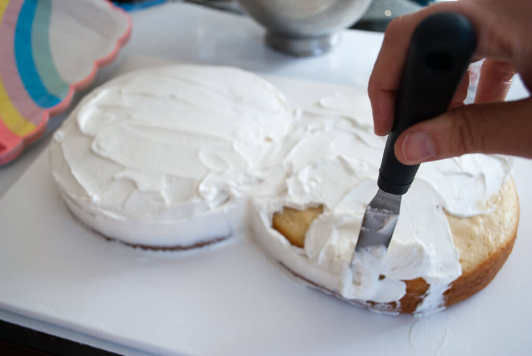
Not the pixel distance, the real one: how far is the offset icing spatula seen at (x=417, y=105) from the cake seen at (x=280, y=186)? 19.7 centimeters
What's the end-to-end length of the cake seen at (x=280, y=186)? 39.7 centimeters
